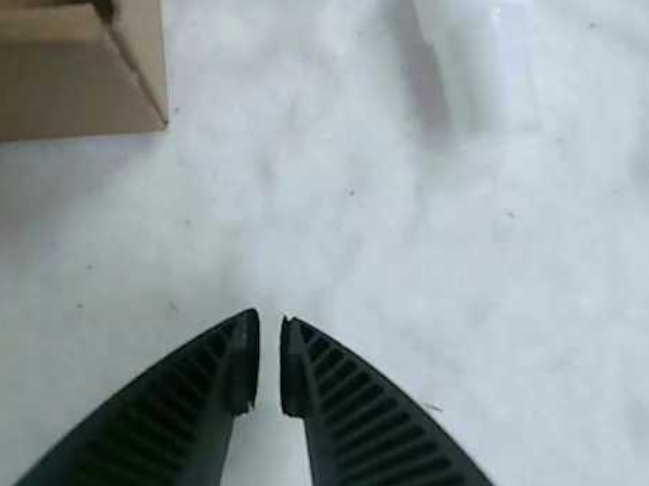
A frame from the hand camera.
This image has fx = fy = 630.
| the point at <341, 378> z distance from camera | 11.4 cm |
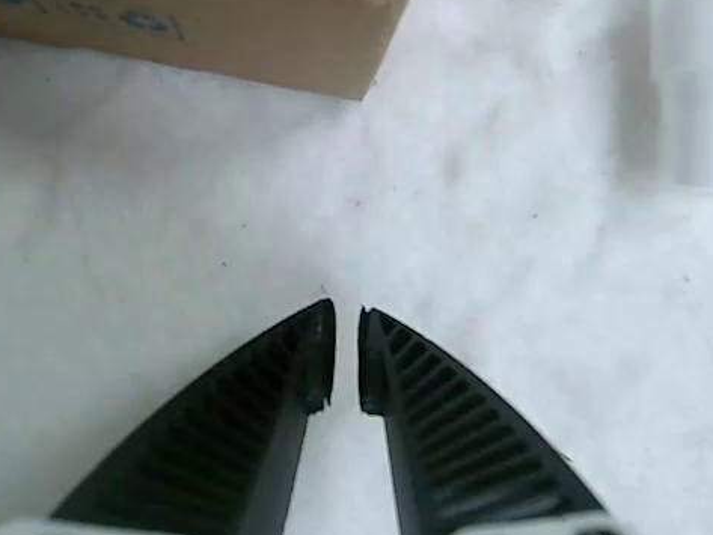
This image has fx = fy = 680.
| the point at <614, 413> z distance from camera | 14.8 cm |
